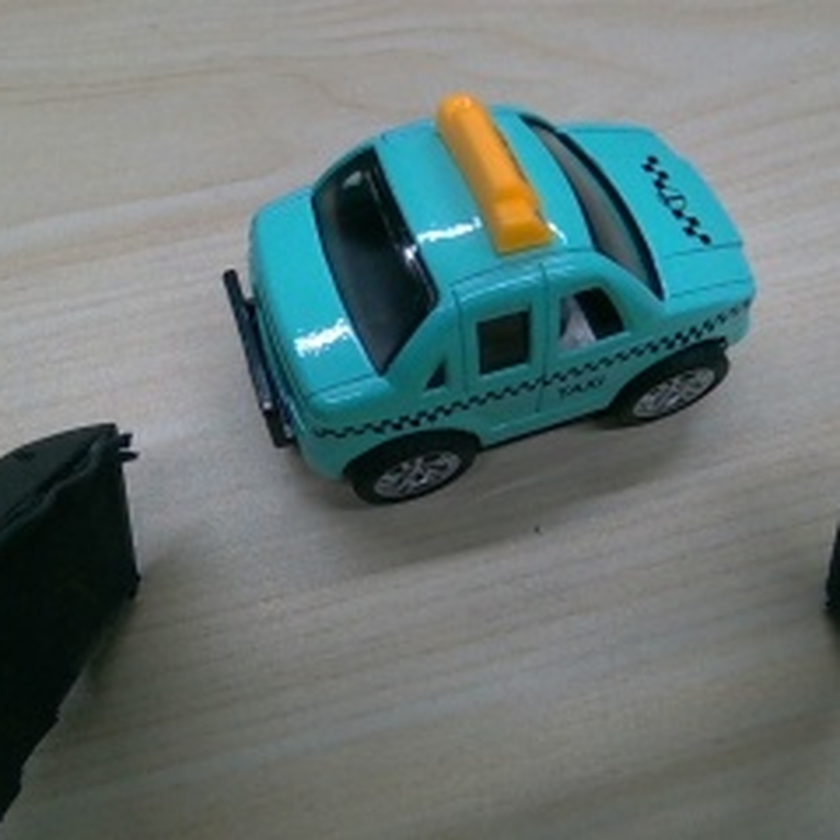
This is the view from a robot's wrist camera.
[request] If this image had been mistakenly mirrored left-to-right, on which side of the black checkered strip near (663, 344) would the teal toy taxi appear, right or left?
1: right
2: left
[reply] 1
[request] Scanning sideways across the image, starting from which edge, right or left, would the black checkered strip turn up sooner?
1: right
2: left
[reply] 1
